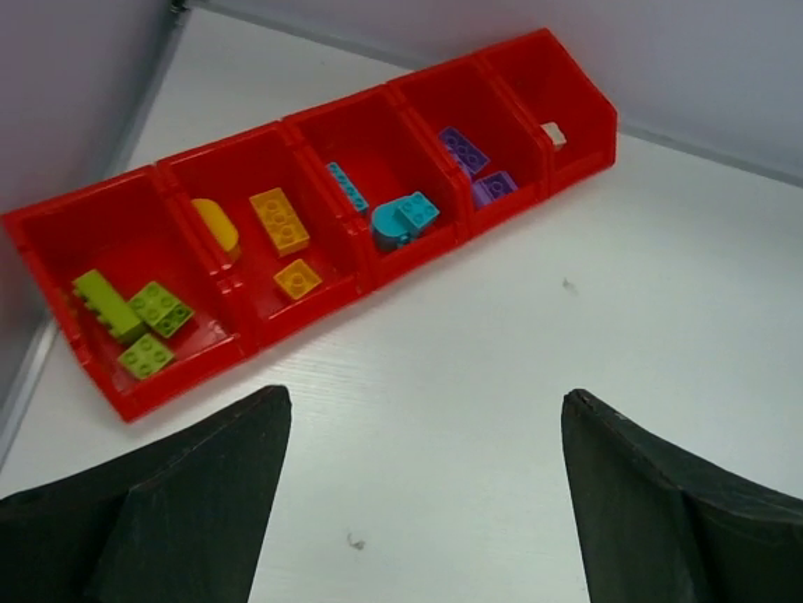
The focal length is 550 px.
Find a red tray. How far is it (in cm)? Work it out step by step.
Pixel: (132, 228)
Edges: (284, 119), (374, 289)
Size in pixels = √((374 - 284)² + (289 - 119)²) = 192 px
True size ≈ 17.5 cm
Distance = focal length · true size / size in pixels = 550 · 17.5 / 192 = 50.1 cm
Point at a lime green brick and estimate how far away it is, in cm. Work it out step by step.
Pixel: (94, 291)
Edges: (82, 277), (137, 339)
Size in pixels = √((137 - 82)² + (339 - 277)²) = 83 px
True size ≈ 6.7 cm
Distance = focal length · true size / size in pixels = 550 · 6.7 / 83 = 44.4 cm
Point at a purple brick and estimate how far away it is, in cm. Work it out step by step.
Pixel: (477, 162)
Edges: (442, 131), (480, 169)
Size in pixels = √((480 - 442)² + (169 - 131)²) = 54 px
True size ≈ 6.3 cm
Distance = focal length · true size / size in pixels = 550 · 6.3 / 54 = 64.2 cm
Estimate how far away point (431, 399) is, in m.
0.528
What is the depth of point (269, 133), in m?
0.492
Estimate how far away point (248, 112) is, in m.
0.592
